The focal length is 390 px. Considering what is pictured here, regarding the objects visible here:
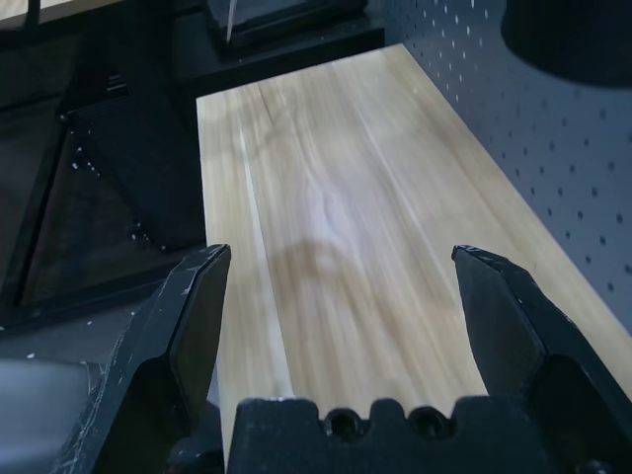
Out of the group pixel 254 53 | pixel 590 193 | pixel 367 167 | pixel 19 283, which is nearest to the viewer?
pixel 590 193

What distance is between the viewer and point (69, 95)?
77.1 centimetres

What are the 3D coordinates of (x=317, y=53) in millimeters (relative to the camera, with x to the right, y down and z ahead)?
(13, -365, 784)

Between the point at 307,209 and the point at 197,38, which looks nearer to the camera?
the point at 307,209

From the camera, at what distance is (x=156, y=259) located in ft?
3.641

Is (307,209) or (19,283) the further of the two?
(19,283)

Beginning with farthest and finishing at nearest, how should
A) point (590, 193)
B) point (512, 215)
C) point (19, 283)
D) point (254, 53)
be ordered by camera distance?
point (19, 283), point (254, 53), point (512, 215), point (590, 193)

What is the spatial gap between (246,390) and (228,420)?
2.2 cm

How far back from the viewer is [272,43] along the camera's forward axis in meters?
0.792

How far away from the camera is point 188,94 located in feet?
2.533

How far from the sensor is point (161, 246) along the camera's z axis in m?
1.091

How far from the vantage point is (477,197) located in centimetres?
35.6

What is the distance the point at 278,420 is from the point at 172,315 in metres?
0.038

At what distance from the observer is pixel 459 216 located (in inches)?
13.68

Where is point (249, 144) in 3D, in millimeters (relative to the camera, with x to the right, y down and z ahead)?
(-70, -102, 444)

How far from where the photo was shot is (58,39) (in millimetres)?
504

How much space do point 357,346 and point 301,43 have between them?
0.681 meters

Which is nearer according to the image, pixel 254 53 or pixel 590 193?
pixel 590 193

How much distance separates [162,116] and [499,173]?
1.663 feet

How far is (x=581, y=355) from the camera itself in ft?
0.252

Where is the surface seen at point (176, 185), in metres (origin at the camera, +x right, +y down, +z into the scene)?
(-0.323, -0.119, 0.934)

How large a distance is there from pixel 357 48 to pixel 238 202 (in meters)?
0.566

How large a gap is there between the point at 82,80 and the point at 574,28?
91.2 centimetres
